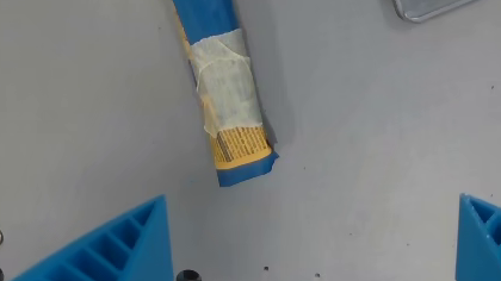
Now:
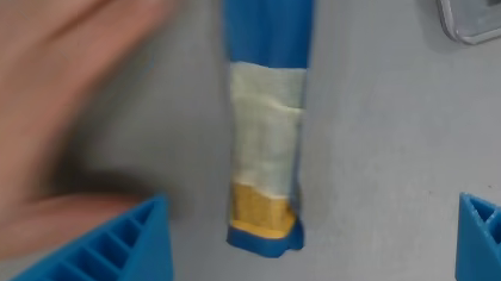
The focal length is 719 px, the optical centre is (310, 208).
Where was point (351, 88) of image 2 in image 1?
[334, 63]
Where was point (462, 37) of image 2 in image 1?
[410, 18]
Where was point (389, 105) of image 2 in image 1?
[364, 73]
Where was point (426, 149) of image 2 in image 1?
[394, 104]
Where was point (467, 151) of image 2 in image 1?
[425, 104]
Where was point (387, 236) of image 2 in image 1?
[371, 174]
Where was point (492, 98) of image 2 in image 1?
[439, 62]
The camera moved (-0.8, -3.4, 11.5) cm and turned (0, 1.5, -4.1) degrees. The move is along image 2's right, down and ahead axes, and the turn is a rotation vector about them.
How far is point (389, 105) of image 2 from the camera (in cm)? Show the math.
Match in image 1: (364, 73)
Lens distortion: small
With the camera's turn undone = (364, 73) rotated by (0, -1.5, 4.1) degrees = (355, 77)
Parallax in x = 355 - 389 = -34 px
Pixels from centre = 355 - 310 = 45 px
Depth = (focal length · move right - pixels from centre · move ahead) / parallax = (719 · (-0.8) - 45 · 11.5) / (-34) = (-575.2 - 517.5) / (-34) = -1092.7 / (-34) = 32.1 cm
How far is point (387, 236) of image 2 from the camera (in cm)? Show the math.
Match in image 1: (371, 174)
Lens distortion: small
With the camera's turn undone = (371, 174) rotated by (0, -1.5, 4.1) degrees = (354, 178)
Parallax in y = 178 - 236 = -58 px
Pixels from centre = 178 - 208 = -30 px
Depth = (focal length · move down - pixels from centre · move ahead) / parallax = (719 · (-3.4) - (-30) · 11.5) / (-58) = (-2444.6 - (-345)) / (-58) = -2099.6 / (-58) = 36.2 cm
